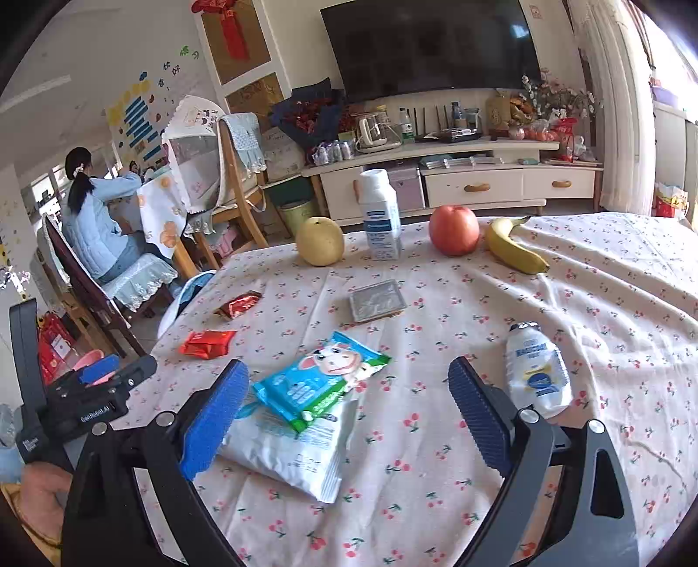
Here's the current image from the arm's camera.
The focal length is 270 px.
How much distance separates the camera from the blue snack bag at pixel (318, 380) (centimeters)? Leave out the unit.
22.6
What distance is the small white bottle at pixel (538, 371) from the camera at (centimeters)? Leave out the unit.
18.0
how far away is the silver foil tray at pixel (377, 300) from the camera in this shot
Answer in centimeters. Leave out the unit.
32.7
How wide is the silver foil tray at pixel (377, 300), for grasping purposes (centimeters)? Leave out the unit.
6.5
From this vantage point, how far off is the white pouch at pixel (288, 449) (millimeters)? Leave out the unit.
184
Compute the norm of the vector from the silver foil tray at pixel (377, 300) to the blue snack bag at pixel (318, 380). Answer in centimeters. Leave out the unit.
13.6
